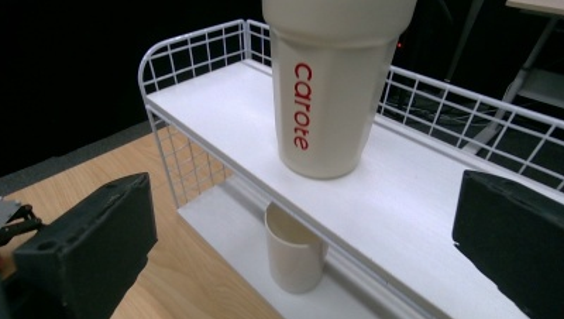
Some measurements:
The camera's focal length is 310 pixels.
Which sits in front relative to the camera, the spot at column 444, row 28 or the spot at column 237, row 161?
spot at column 237, row 161
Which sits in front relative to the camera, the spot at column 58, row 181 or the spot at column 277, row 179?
spot at column 277, row 179
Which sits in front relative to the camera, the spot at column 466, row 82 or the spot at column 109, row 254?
spot at column 109, row 254
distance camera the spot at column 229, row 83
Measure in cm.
36.4
